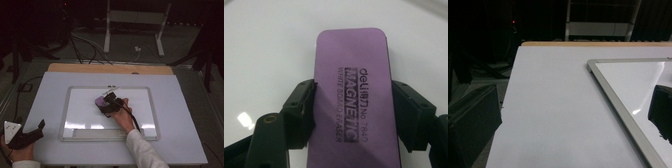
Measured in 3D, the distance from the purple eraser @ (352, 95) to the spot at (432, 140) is 4.3 cm.
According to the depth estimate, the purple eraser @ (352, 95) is 8.6 cm from the camera.
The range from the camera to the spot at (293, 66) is 13.8 cm.
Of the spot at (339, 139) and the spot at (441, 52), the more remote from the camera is the spot at (441, 52).
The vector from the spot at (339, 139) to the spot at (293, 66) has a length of 8.4 cm.
